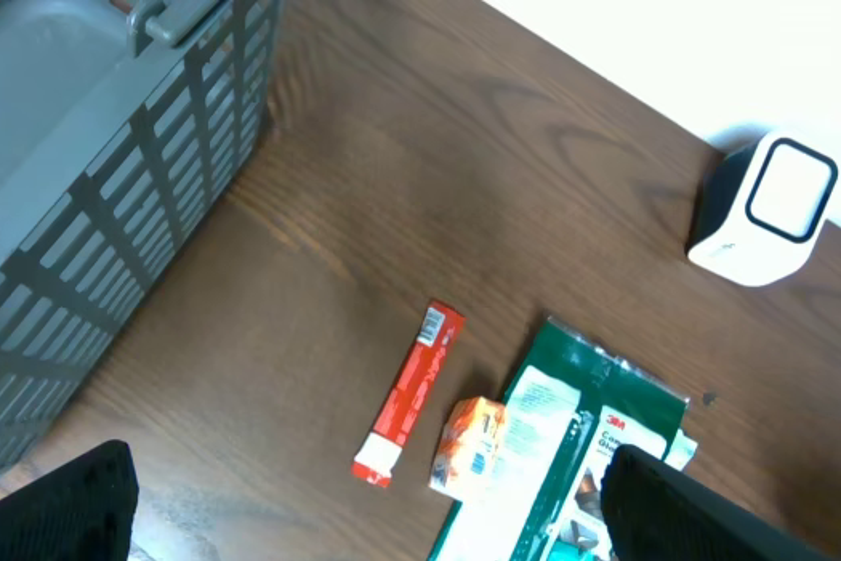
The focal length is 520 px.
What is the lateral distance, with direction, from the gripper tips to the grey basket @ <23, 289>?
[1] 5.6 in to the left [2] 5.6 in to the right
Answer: 1
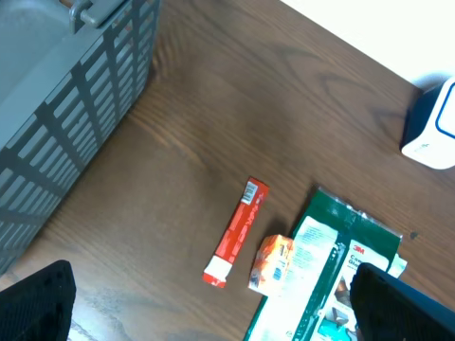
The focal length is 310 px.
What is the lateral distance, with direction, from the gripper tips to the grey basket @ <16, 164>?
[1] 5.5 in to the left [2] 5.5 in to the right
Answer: 1
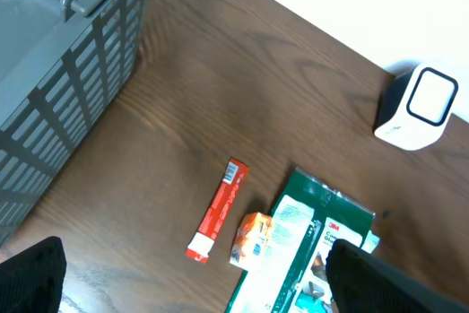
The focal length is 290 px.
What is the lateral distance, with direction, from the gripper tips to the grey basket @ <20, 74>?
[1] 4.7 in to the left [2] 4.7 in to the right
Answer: 1
